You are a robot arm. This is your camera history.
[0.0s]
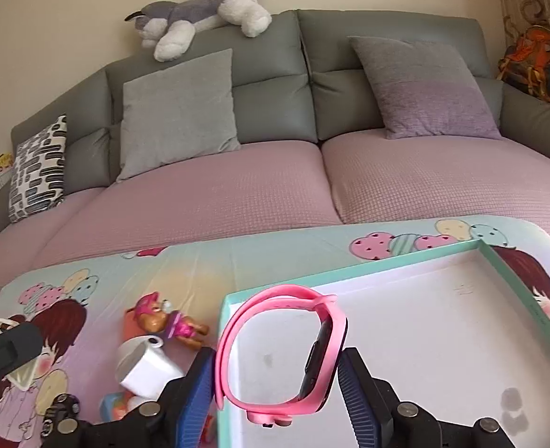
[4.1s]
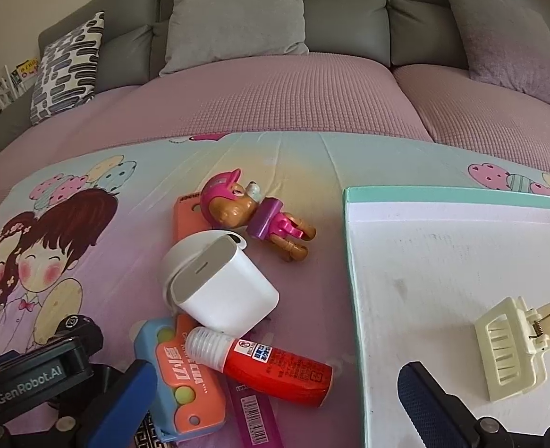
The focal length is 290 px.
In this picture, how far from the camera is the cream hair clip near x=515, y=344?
~9.3 centimetres

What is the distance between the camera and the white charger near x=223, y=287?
~13.4 centimetres

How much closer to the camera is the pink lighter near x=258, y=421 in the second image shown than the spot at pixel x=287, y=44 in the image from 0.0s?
78.6 centimetres

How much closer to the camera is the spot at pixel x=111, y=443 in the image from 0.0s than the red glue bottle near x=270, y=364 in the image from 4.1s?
6.9 centimetres

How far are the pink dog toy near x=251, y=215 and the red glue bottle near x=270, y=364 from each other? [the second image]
~9.6 centimetres

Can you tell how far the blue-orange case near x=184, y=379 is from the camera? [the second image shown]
~12.6 centimetres

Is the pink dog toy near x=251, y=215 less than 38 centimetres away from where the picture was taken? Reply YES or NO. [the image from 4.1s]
YES

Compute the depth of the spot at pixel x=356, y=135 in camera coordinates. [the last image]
~31.3 centimetres

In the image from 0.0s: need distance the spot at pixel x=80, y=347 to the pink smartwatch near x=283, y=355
~25.2 centimetres

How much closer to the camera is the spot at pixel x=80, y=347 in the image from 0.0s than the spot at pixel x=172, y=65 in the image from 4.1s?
41.1 centimetres

